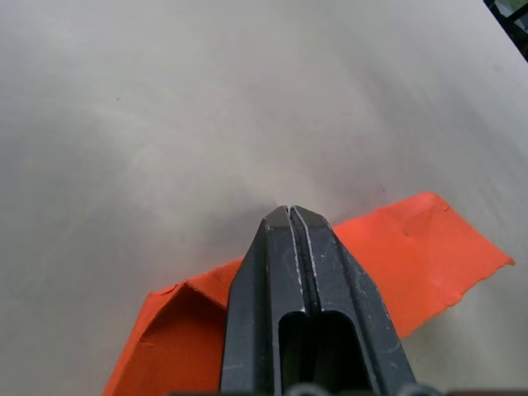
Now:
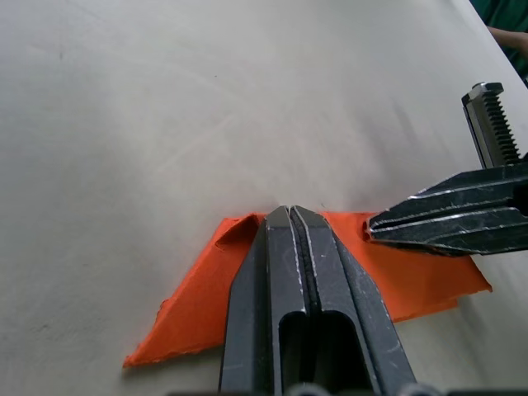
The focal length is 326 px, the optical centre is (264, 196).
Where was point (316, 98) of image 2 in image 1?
[257, 95]
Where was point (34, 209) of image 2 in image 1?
out of view
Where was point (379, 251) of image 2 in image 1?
hidden
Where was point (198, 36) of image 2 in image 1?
[82, 44]
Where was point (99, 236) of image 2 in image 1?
out of view
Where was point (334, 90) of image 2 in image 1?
[280, 78]
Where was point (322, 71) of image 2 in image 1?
[263, 55]
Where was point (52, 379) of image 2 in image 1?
out of view
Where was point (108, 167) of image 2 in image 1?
out of view
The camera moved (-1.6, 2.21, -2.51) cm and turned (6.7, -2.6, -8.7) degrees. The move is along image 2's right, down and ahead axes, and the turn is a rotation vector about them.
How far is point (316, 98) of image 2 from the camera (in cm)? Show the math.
Same point in image 1: (257, 95)
Lens distortion: small
Without the rotation = (257, 95) rotated by (-6.7, 2.6, 8.7) degrees = (284, 136)
Shift in y = 136 - 98 = 38 px
Pixels from centre = 136 - 196 = -60 px
Depth = (focal length * move down - pixels from centre * move ahead) / shift = (326 * 2.21 - (-60) * (-2.51)) / 38 = (720.46 - 150.6) / 38 = 569.86 / 38 = 15.0 cm
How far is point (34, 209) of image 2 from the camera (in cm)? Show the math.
Same point in image 1: out of view, so can't triangulate
Depth by eye ≈ 7.1 cm
